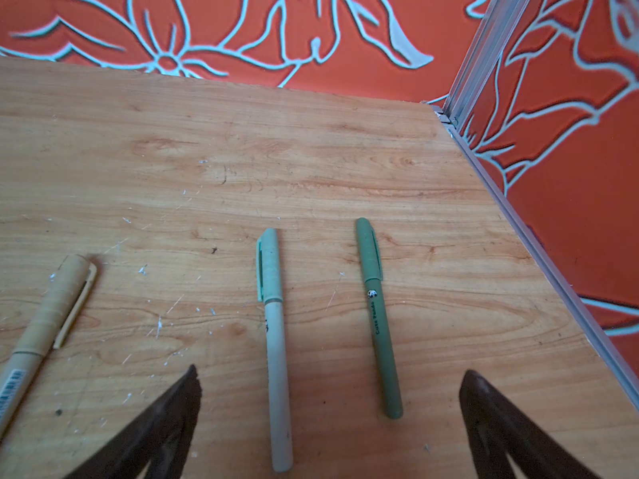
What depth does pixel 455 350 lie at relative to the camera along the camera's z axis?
0.601 feet

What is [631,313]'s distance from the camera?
0.240 m

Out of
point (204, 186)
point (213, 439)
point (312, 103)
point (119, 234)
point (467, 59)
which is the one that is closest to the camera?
point (213, 439)

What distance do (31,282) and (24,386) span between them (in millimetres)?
66

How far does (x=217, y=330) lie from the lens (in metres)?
0.173

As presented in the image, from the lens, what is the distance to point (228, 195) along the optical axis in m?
0.245

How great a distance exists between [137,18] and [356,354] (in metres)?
0.462

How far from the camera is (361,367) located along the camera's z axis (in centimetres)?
16.9

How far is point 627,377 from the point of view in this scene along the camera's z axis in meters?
0.205

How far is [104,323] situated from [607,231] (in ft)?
1.417

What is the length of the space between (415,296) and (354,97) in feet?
1.020

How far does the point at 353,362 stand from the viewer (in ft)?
0.561

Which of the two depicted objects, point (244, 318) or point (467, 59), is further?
point (467, 59)

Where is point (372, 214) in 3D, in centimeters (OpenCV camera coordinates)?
(5.1, -2.3, 25.4)

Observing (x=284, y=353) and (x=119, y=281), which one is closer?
(x=284, y=353)

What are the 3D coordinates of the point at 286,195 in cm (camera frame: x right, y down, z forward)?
(-3.1, -3.9, 25.5)

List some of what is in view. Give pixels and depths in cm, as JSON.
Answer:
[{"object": "light green cap", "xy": [267, 266], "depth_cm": 19.3}, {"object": "tan pen", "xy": [18, 374], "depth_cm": 14.4}, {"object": "dark green cap", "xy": [367, 248], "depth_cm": 21.6}, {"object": "pale green pen", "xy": [277, 374], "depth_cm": 15.4}, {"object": "dark green pen", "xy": [383, 344], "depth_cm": 17.2}, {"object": "tan cap", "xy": [68, 290], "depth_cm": 17.5}]

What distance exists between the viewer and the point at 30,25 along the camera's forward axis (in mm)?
349
